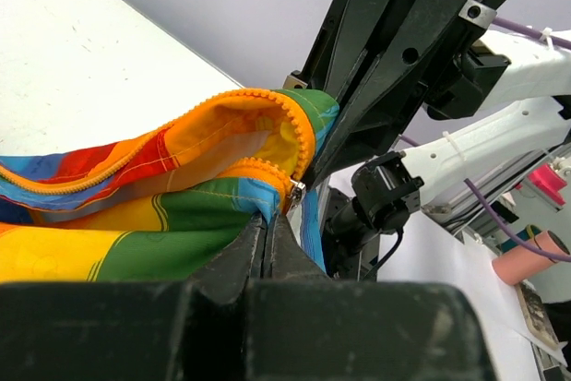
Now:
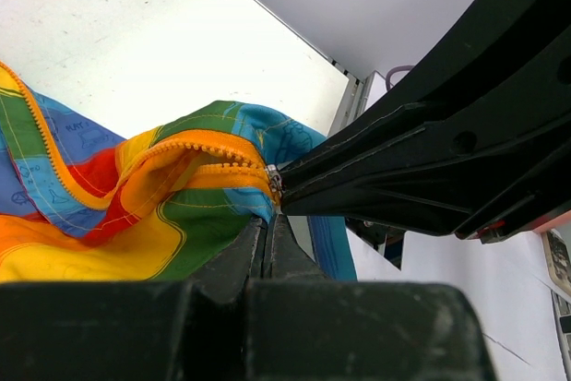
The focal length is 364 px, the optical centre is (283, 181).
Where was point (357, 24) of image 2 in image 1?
hidden
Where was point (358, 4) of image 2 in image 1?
hidden
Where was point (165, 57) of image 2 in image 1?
[141, 125]
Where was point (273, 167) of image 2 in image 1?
moved
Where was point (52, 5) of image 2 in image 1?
[38, 82]
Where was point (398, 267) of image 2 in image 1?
hidden
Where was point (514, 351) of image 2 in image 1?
out of view
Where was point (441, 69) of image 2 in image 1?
moved
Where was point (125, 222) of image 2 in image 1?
moved
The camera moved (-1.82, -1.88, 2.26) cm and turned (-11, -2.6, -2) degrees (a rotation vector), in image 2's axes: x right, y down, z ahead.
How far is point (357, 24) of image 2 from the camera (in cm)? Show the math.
In image 1: hidden, so can't triangulate
Depth ≈ 65.8 cm
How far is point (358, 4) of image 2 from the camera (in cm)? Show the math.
In image 1: hidden, so can't triangulate
Depth ≈ 63.4 cm
